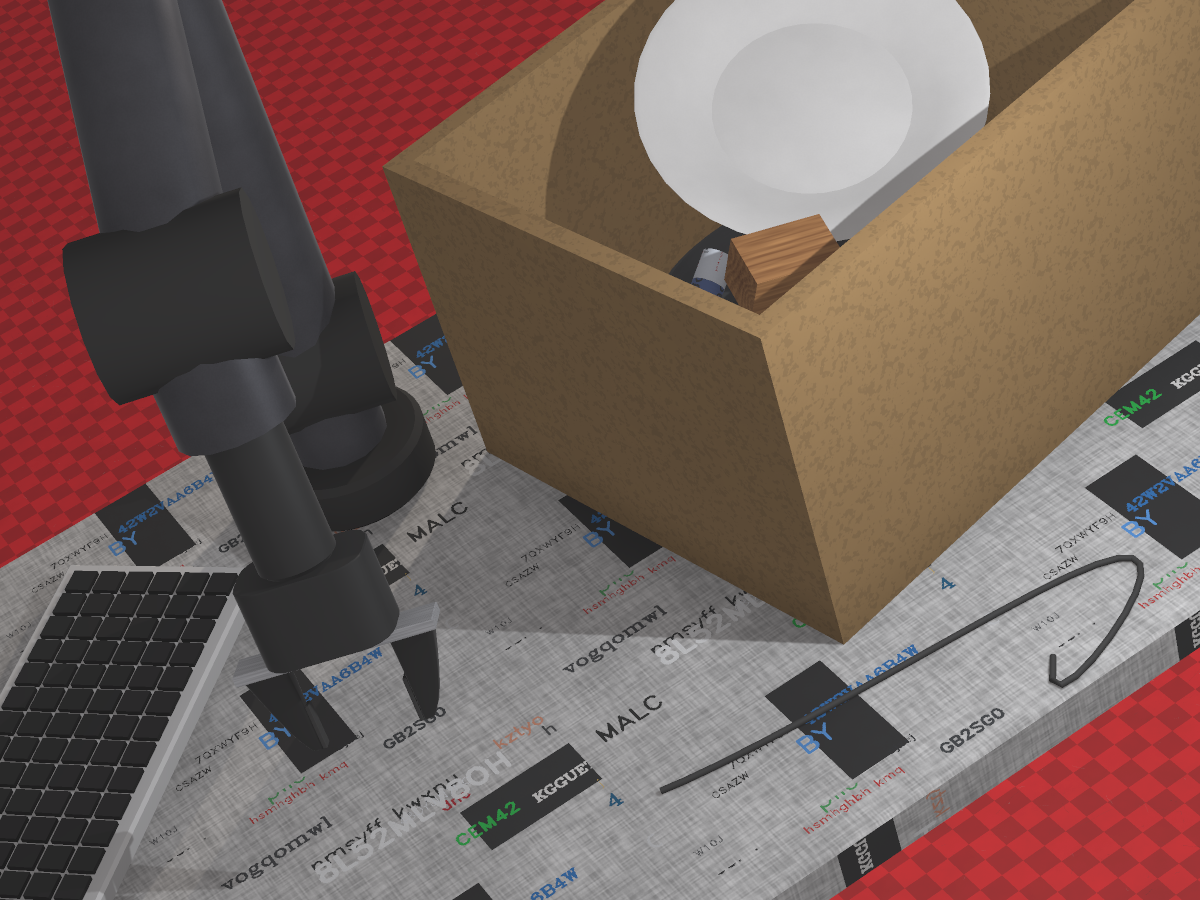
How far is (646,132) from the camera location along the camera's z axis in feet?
5.06

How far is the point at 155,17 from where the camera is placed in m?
1.32

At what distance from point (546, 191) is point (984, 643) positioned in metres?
0.38

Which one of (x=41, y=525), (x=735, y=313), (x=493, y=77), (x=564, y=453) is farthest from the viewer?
(x=493, y=77)

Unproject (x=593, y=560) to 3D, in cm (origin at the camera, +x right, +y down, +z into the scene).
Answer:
(-0.4, 6.4, 159.6)

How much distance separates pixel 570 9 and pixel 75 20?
2533 millimetres

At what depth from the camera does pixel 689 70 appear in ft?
5.16

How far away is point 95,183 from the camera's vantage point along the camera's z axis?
1308mm

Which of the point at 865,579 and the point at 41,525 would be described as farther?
the point at 41,525

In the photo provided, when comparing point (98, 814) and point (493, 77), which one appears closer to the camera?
point (98, 814)

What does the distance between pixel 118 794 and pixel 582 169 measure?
455 mm

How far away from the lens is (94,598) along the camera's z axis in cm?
165.4

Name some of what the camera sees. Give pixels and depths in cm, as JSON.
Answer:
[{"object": "block", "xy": [776, 260], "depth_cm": 145.2}]

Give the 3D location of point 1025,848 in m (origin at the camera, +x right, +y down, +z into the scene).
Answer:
(0.391, 0.366, 2.534)

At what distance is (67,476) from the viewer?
3307mm

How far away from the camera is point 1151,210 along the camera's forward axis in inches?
61.04

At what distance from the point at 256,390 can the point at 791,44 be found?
0.44 m

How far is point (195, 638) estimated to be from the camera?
1605mm
